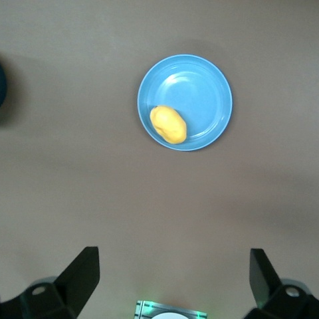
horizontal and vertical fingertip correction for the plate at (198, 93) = 2.6 cm right, 15.8 cm up.
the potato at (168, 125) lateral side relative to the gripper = Left.
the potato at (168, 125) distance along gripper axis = 36.5 cm.
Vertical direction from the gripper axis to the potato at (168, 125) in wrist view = Up.
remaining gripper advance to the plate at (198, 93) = 41.1 cm.
